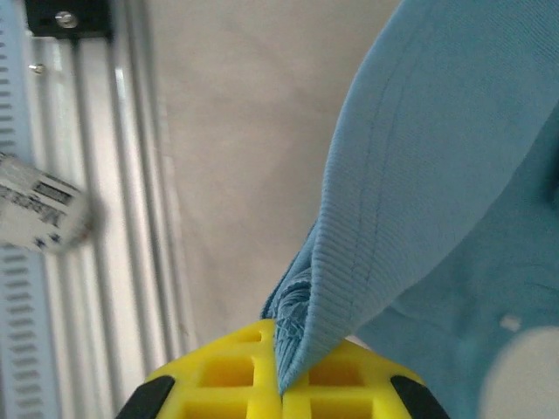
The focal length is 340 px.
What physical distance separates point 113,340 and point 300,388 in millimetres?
287

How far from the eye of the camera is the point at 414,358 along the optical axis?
12.94 inches

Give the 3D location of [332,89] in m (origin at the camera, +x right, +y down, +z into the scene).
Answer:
(0.056, -0.120, 0.339)

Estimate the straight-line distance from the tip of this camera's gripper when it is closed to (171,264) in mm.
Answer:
232

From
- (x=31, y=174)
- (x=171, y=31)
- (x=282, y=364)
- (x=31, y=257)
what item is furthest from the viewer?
(x=171, y=31)

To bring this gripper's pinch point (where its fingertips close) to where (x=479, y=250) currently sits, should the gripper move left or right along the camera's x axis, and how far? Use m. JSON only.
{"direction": "right", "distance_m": 0.205}

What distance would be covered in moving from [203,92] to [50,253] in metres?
0.20

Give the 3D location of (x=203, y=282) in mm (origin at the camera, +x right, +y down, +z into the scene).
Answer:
(-65, 65, 309)

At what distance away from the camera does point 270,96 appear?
329mm

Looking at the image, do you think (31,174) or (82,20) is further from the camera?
(82,20)

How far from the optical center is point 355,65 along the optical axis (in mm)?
344

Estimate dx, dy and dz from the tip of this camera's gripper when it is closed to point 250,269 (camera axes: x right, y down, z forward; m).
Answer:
(-0.025, 0.019, 0.223)

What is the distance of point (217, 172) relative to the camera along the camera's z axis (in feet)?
1.04

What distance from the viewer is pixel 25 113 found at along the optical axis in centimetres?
29.6

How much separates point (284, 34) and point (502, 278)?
0.33 metres

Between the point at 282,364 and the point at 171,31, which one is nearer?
the point at 282,364

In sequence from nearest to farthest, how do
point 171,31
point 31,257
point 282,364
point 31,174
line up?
point 282,364 → point 31,174 → point 31,257 → point 171,31

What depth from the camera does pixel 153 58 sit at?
12.44 inches

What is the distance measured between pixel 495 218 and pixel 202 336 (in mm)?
309

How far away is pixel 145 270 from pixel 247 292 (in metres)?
0.09

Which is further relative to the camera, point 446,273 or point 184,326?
point 446,273

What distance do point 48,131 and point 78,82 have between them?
5.1cm

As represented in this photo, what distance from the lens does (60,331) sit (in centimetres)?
28.9

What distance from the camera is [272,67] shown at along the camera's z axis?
1.088ft

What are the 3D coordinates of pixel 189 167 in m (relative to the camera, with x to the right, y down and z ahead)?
(-0.078, -0.040, 0.314)

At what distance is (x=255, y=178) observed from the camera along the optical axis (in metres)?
0.32

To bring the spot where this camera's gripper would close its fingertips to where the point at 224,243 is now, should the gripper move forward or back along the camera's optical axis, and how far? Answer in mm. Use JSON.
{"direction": "forward", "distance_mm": 221}
